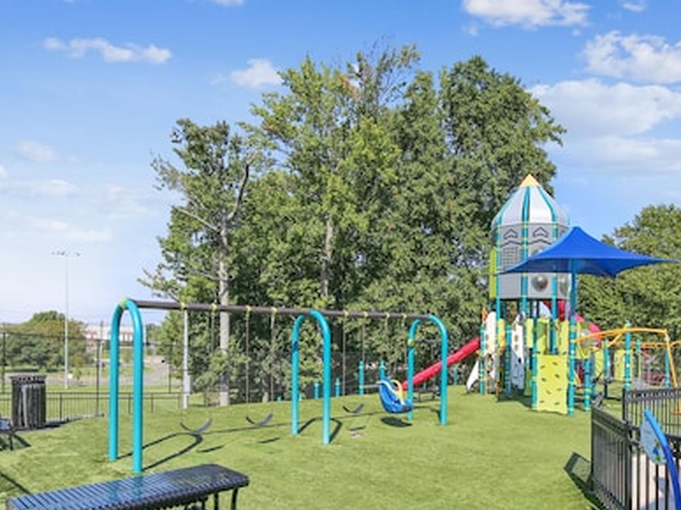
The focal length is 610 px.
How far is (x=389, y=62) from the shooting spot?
34012 millimetres

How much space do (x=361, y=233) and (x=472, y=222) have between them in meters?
6.27

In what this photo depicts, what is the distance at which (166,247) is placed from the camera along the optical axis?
3074cm

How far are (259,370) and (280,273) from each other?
197 inches

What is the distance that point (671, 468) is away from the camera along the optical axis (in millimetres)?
4930

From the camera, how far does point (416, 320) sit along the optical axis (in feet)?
48.1

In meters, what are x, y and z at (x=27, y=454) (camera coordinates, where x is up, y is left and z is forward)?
(-3.24, 5.06, 9.83)

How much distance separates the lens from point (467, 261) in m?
32.3

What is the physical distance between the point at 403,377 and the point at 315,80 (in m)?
14.7

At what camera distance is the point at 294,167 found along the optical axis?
29527 millimetres

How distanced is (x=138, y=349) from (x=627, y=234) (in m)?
41.5

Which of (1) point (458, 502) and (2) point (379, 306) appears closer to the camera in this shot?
(1) point (458, 502)

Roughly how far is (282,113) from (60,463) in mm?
22065

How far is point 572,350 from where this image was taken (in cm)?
1469

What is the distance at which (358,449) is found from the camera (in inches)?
401

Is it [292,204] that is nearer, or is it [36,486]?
[36,486]

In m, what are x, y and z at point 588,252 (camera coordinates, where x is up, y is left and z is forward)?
(0.05, -5.87, 14.26)

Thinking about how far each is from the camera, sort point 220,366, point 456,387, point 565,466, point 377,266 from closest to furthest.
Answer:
1. point 565,466
2. point 456,387
3. point 220,366
4. point 377,266

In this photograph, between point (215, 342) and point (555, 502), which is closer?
point (555, 502)

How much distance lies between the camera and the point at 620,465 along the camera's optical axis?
6272 millimetres

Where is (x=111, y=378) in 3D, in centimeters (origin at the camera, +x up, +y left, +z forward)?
(-188, 344, 920)

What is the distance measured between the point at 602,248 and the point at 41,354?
152ft

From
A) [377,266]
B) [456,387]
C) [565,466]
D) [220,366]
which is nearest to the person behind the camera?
[565,466]
